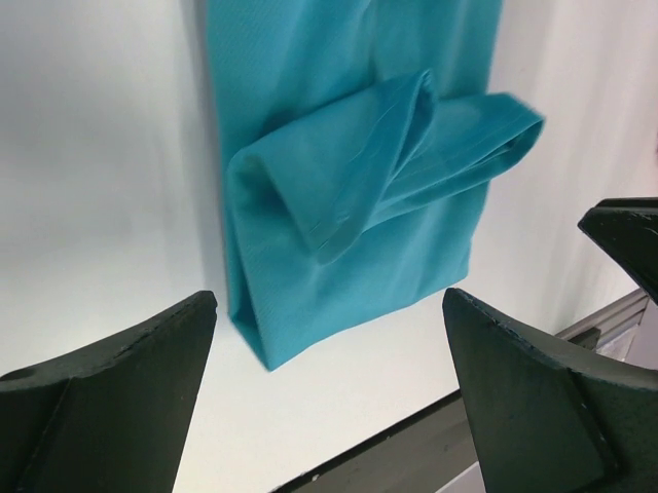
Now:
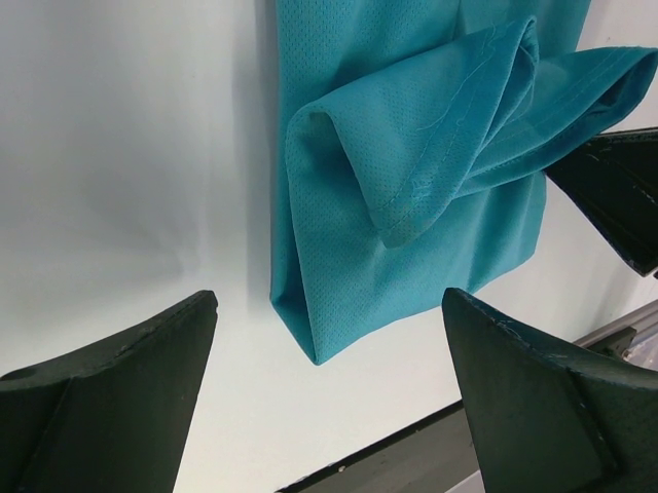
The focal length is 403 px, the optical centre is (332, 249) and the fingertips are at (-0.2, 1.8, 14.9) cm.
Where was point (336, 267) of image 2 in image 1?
[279, 284]
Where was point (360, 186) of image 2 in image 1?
[292, 213]
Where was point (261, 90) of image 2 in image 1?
[205, 136]
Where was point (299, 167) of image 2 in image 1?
[240, 200]
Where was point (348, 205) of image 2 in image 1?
[286, 230]
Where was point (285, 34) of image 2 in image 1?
[218, 89]
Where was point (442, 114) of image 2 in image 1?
[360, 151]
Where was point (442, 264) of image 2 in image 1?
[382, 277]
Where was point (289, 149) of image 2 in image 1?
[230, 185]
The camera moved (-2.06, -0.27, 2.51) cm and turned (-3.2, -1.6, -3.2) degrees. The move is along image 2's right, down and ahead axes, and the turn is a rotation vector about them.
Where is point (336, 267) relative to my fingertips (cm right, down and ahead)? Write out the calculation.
In image 1: (279, 284)
Lens distortion: small
Corrected for the turn = (279, 284) rotated by (3.2, 1.6, 3.2) degrees = (289, 259)
Disparity in x = 289 − 336 = -47 px
Pixels from centre = 289 − 332 = -43 px
Depth = (focal length × move right − pixels from centre × move ahead) ÷ disparity = (403 × (-2.06) − (-43) × 2.51) ÷ (-47) = (-830.18 − (-107.93)) ÷ (-47) = -722.25 ÷ (-47) = 15.4 cm
Right of the camera = (x − centre x) × depth ÷ focal length = (336 − 332) × 15.4 ÷ 403 = 0.2 cm
Down from the camera = (y − centre y) × depth ÷ focal length = (267 − 249) × 15.4 ÷ 403 = 0.7 cm
Offset = (right, down, depth) − fingertips = (0.2, 0.7, 15.4) − (-0.2, 1.8, 14.9) = (0.4, -1.1, 0.5) cm
Between the fingers? maybe
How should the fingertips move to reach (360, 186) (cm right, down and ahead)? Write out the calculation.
In image 1: (292, 213)
Lens distortion: small
Corrected for the turn = (292, 213) rotated by (3.2, 1.6, 3.2) degrees = (306, 188)
Disparity in x = 306 − 360 = -54 px
Pixels from centre = 306 − 332 = -26 px
Depth = (focal length × move right − pixels from centre × move ahead) ÷ disparity = (403 × (-2.06) − (-26) × 2.51) ÷ (-54) = (-830.18 − (-65.26)) ÷ (-54) = -764.92 ÷ (-54) = 14.2 cm
Right of the camera = (x − centre x) × depth ÷ focal length = (360 − 332) × 14.2 ÷ 403 = 1.0 cm
Down from the camera = (y − centre y) × depth ÷ focal length = (186 − 249) × 14.2 ÷ 403 = -2.2 cm
Offset = (right, down, depth) − fingertips = (1.0, -2.2, 14.2) − (-0.2, 1.8, 14.9) = (1.2, -4.0, -0.7) cm
Between the fingers? no
